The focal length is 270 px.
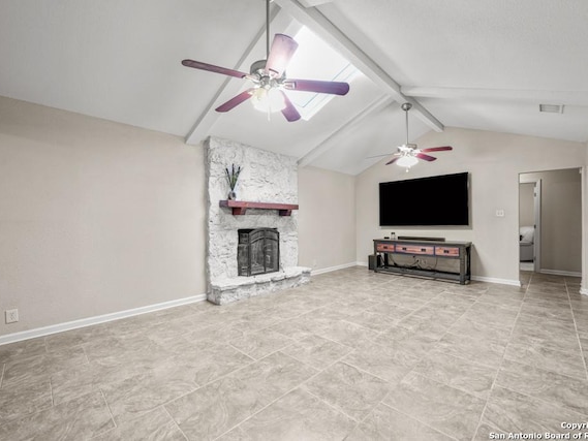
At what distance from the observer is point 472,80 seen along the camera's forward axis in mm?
3112

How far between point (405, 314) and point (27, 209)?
14.8 feet

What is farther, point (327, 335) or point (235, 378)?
point (327, 335)

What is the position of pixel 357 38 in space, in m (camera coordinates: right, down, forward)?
(0.66, -1.90, 2.82)

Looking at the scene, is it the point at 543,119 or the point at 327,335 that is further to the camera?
the point at 543,119

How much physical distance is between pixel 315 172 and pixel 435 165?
8.60 ft

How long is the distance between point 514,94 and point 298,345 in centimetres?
372

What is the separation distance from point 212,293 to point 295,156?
309cm

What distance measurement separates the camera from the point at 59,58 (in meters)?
2.59

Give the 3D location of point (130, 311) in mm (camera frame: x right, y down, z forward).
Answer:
(-2135, 1189, 3581)

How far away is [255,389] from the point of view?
197cm

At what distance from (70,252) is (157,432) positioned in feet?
8.28

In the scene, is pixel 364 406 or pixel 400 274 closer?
pixel 364 406

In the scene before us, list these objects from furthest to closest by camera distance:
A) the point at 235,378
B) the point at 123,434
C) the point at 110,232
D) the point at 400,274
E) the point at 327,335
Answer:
the point at 400,274 → the point at 110,232 → the point at 327,335 → the point at 235,378 → the point at 123,434

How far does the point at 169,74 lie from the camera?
301 cm

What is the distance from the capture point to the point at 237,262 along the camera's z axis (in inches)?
181

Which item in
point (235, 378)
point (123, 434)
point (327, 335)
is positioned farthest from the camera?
point (327, 335)

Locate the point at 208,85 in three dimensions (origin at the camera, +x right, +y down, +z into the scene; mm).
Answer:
(-1025, -1616, 3256)

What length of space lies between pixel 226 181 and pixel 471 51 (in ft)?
11.6

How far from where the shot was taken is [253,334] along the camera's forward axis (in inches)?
116

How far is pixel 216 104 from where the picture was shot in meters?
3.47

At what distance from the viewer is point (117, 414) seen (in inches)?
68.5

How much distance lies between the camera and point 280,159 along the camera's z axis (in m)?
5.33
